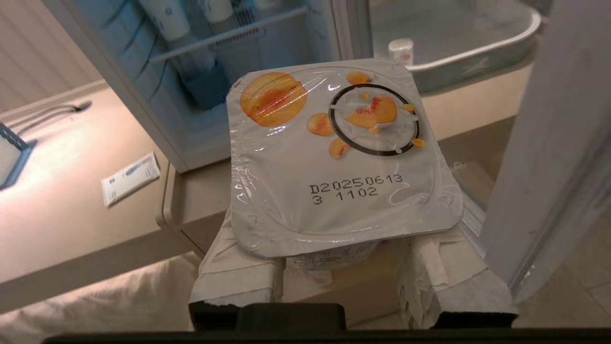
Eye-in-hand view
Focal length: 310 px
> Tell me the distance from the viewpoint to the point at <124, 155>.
29 in
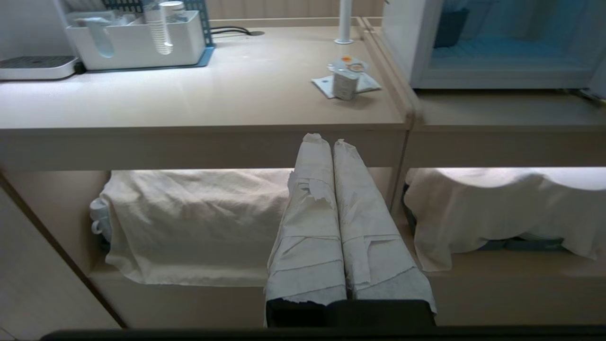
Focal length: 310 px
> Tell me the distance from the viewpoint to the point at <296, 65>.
31 in
